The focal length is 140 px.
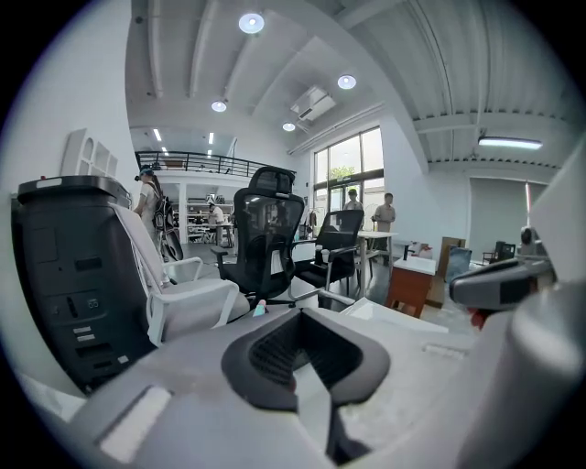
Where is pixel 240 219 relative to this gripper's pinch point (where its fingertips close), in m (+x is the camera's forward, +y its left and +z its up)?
(0.607, 0.303, 0.147)

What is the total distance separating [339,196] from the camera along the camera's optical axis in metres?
4.859

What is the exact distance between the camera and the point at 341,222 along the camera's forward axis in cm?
126.3

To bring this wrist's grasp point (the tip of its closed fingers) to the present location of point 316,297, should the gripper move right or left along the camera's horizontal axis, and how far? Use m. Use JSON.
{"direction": "right", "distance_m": 0.231}

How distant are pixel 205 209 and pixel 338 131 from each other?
5.764 meters

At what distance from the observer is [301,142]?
5288 mm

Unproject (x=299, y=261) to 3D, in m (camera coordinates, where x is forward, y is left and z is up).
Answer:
(1.290, -0.049, -0.238)

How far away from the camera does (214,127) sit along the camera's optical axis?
394.5 centimetres

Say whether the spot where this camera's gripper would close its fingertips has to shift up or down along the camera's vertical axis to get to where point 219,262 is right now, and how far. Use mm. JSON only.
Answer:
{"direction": "down", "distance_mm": 127}

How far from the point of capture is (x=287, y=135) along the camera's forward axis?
17.875 ft

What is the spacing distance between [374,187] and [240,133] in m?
5.365

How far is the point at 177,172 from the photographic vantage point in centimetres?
382.0

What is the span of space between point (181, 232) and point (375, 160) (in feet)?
23.200

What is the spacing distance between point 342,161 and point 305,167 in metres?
1.679

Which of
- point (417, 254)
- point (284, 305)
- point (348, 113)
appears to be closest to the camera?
point (284, 305)

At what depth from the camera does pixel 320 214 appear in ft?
18.310

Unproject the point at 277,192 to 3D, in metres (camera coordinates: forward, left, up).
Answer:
(0.773, 0.097, 0.253)

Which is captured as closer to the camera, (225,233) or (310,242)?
(310,242)

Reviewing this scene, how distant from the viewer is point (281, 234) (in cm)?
93.5

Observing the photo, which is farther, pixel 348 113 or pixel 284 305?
pixel 348 113

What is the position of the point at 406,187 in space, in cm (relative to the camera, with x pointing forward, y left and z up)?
(290.0, -288.9, 128.0)

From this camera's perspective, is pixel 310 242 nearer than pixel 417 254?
Yes

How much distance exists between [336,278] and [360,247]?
42.7cm

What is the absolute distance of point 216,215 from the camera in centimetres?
445.5

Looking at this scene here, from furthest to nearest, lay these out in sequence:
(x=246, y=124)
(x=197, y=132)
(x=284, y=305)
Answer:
(x=246, y=124)
(x=197, y=132)
(x=284, y=305)

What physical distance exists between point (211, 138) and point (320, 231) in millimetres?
5872

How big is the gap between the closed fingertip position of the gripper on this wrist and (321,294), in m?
0.267
